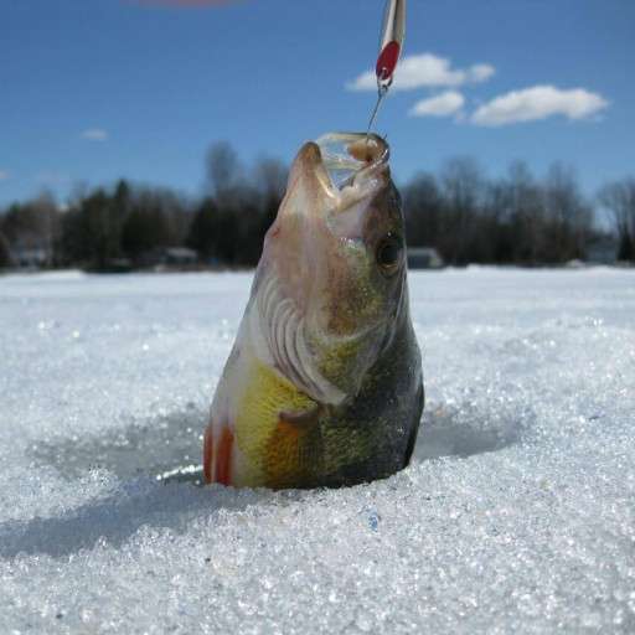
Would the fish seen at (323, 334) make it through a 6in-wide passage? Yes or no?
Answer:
yes
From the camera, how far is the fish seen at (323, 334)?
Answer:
36.9cm
